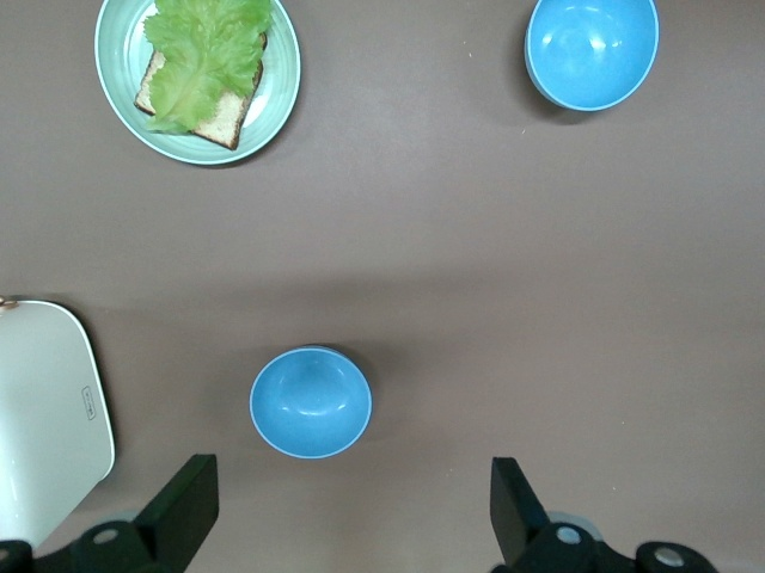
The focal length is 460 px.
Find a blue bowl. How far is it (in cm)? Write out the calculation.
Location: (308, 396)
Edges: (250, 402), (371, 402)
Size in the image = 371 − 250 = 121 px
Actual size ≈ 13.5 cm
Distance from the camera = focal length × actual size / size in the image = 460 × 13.5 / 121 = 51.3 cm
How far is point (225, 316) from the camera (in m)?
0.54
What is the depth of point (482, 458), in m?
0.60
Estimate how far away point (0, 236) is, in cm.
50.6
